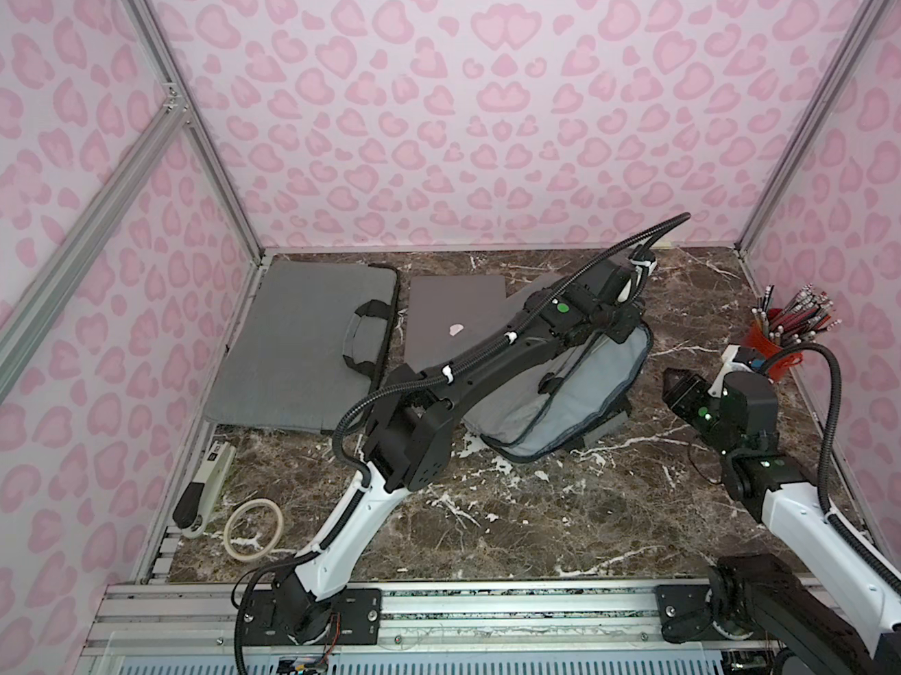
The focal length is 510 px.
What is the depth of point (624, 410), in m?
0.946
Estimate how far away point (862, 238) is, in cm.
91.6
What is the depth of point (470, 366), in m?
0.584
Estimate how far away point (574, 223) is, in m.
1.229
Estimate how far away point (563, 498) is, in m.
0.865
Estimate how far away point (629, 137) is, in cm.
105.7
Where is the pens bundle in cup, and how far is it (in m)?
(793, 323), 0.922 m
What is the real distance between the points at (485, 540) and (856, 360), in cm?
74.3
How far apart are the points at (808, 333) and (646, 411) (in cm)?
30.3
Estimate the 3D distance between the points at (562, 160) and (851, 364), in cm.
67.0
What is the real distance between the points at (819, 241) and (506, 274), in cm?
64.0
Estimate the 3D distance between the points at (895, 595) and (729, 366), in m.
0.359
